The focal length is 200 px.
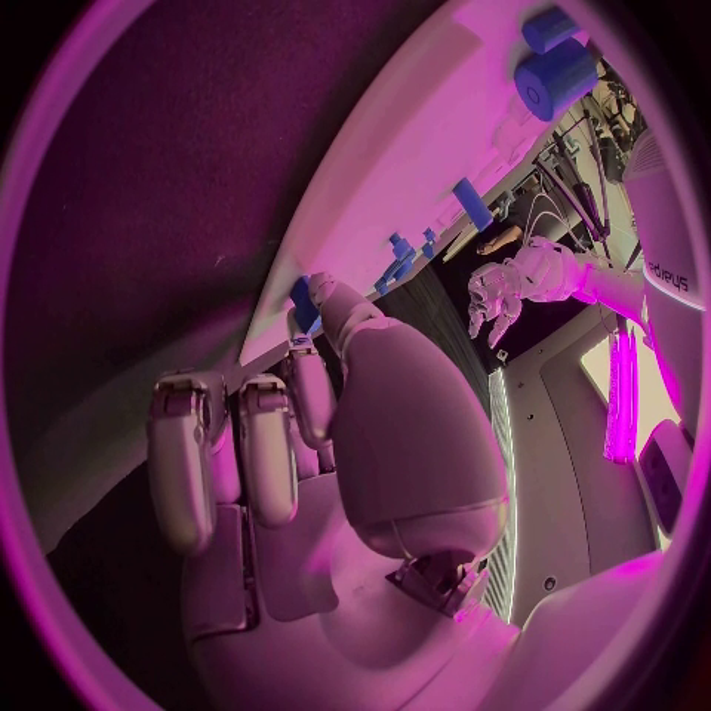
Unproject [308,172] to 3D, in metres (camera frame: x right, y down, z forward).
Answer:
(-0.017, -0.059, 0.067)

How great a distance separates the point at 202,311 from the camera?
0.265ft

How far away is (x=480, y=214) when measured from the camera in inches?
5.00

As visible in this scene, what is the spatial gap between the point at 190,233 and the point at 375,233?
0.327ft

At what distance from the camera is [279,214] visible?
0.07m

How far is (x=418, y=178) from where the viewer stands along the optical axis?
86mm

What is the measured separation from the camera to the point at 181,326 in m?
0.07

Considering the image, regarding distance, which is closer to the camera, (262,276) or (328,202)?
(328,202)

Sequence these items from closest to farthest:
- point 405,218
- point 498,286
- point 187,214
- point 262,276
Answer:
1. point 187,214
2. point 262,276
3. point 405,218
4. point 498,286

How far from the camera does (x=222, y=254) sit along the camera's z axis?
0.07m

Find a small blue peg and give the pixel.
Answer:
(302,304)

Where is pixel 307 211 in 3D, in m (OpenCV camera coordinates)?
(-0.018, -0.049, 0.075)

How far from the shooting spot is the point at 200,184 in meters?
0.04

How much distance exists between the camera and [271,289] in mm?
107

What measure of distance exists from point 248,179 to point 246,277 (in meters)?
0.05

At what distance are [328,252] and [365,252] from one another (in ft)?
0.17

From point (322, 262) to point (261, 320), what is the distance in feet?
0.20

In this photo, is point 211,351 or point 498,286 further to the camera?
point 498,286
